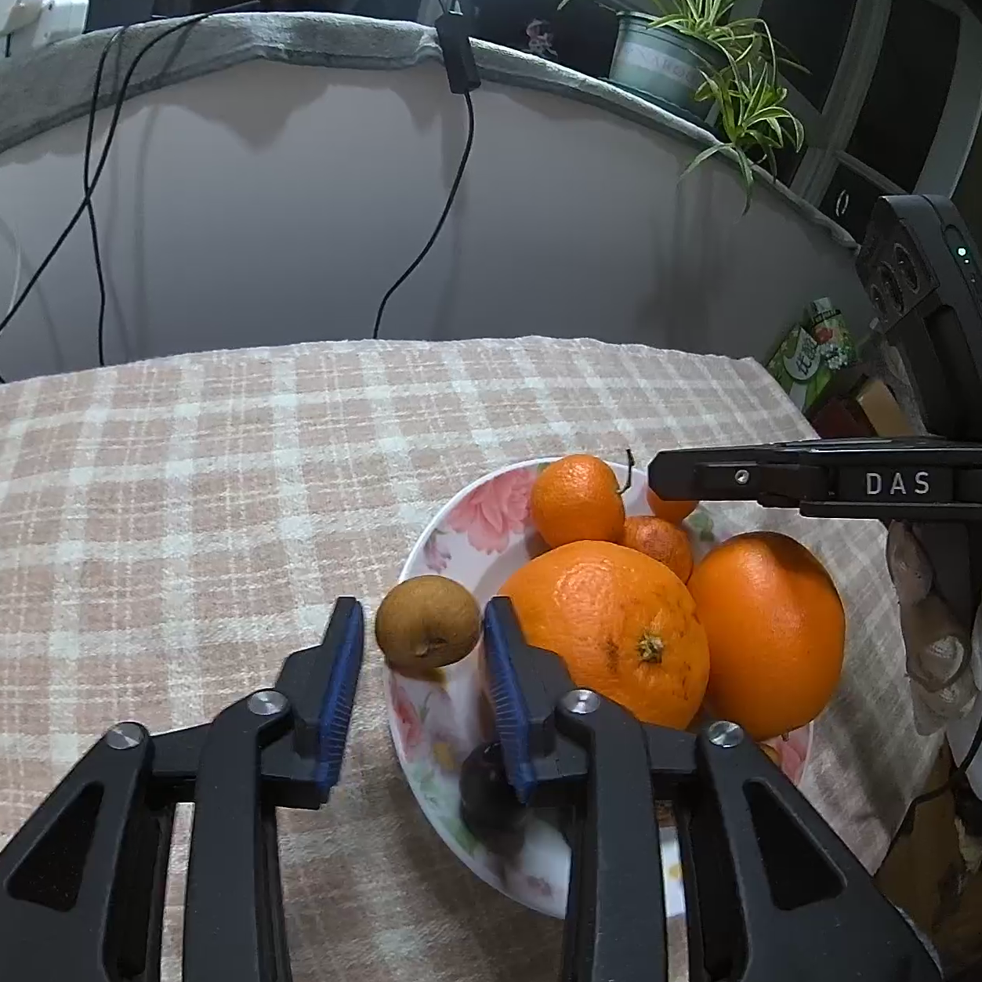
Let's figure out how wide the small brown fruit at 428,622 is.
approx. 0.026 m
Estimate the true distance between the small brown fruit at 428,622 and the floral plate at 488,508.
approx. 0.074 m
The dark fruit at 483,789 or the green carton: which one is farther away from the camera?
the green carton
Which one is more distant from the lens: the small brown fruit at 428,622 or the checked tablecloth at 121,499?
the checked tablecloth
